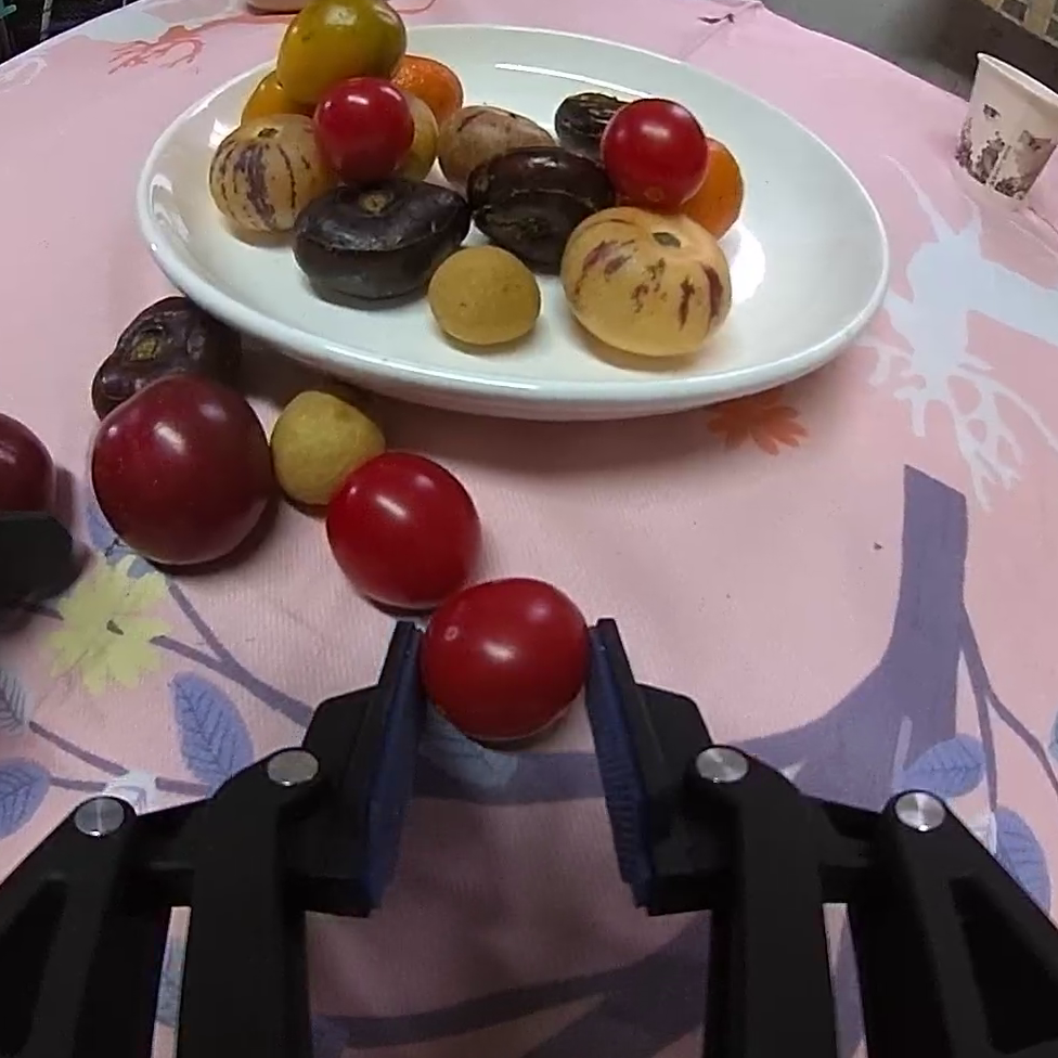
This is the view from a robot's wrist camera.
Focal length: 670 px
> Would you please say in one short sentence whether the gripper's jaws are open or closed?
The gripper's jaws are partly open, with a round red item between their tips.
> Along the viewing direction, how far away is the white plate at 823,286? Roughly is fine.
19 cm
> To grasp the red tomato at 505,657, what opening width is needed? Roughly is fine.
3 cm
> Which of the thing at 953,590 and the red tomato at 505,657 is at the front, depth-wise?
the red tomato
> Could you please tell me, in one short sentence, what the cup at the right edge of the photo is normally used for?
It is normally used for holding drinks.
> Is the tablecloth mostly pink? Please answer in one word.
Yes
